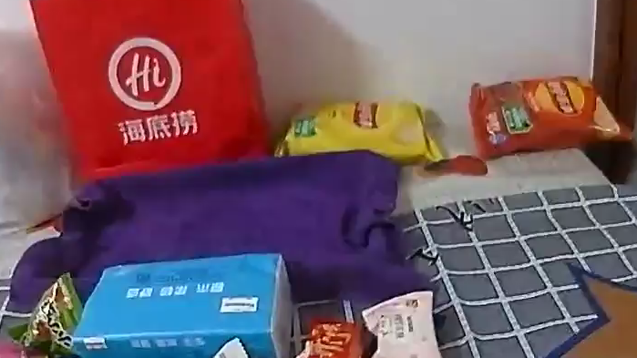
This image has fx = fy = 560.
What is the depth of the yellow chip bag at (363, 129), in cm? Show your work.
Physical size ~ 16.3 cm
Edge pixels: (291, 124), (431, 134)
Apparent size = sqrt((431 - 291)**2 + (134 - 124)**2) = 140 px
Distance = focal length * physical size / apparent size = 560 * 16.3 / 140 = 65.2 cm
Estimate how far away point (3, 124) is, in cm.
53.0
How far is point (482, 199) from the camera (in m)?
0.549
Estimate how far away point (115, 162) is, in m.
0.607
